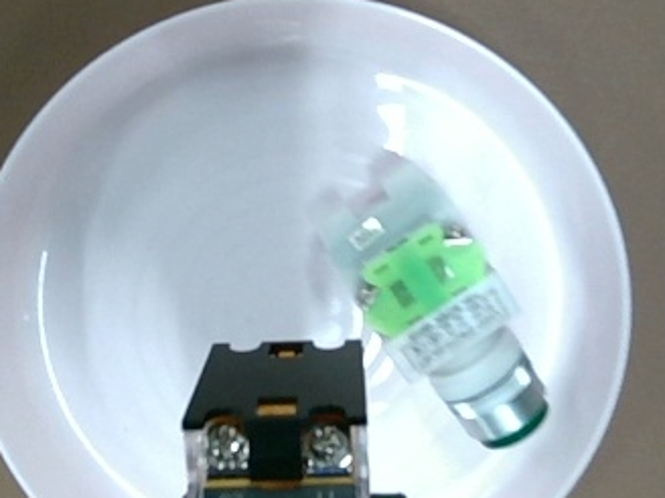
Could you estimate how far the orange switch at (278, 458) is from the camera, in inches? About 4.6 inches
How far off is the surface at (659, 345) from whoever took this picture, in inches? About 9.6 inches
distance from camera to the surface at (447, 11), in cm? About 21.9 centimeters
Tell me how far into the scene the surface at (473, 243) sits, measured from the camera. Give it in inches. About 8.0 inches
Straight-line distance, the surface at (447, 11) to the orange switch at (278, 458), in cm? About 14.7 centimeters
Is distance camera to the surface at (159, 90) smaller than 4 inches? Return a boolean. False
